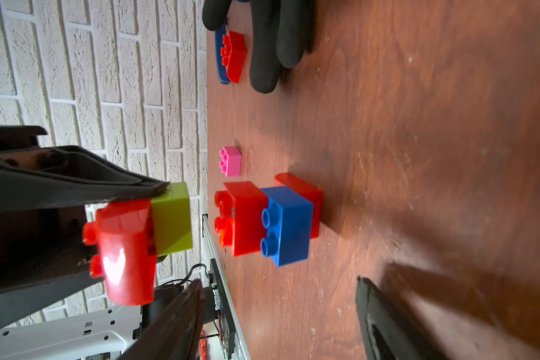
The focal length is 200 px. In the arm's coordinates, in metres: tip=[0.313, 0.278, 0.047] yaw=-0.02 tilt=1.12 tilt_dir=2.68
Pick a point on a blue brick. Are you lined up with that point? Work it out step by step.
Blue brick: at (287, 226)
Going straight down, the gripper lands at: (343, 270)
Error right in the image ≈ -0.009 m
Error up in the image ≈ 0.026 m
Image right, in the arm's axes = (cos(yaw), sin(yaw)) = (cos(-0.02), sin(-0.02)) = (1.000, -0.020)
Image up, in the arm's axes = (-sin(yaw), cos(yaw)) = (0.020, 1.000)
Move = error right · image right + error up · image up = -0.009 · (1.000, -0.020) + 0.026 · (0.020, 1.000) = (-0.008, 0.026) m
Goal = tip + move = (0.313, 0.278) + (-0.008, 0.026) = (0.305, 0.304) m
Distance to move = √((-0.008)² + 0.026²) = 0.027 m
Lined up (within 0.02 m)? 0.027 ≥ 0.02, so no
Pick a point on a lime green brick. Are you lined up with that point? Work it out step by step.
Lime green brick: at (172, 216)
Going straight down, the gripper lands at: (343, 270)
Error right in the image ≈ -0.052 m
Error up in the image ≈ 0.026 m
Image right, in the arm's axes = (cos(yaw), sin(yaw)) = (cos(-0.02), sin(-0.02)) = (1.000, -0.020)
Image up, in the arm's axes = (-sin(yaw), cos(yaw)) = (0.020, 1.000)
Move = error right · image right + error up · image up = -0.052 · (1.000, -0.020) + 0.026 · (0.020, 1.000) = (-0.051, 0.027) m
Goal = tip + move = (0.313, 0.278) + (-0.051, 0.027) = (0.262, 0.305) m
Distance to move = √((-0.051)² + 0.027²) = 0.058 m
Lined up (within 0.02 m)? 0.058 ≥ 0.02, so no
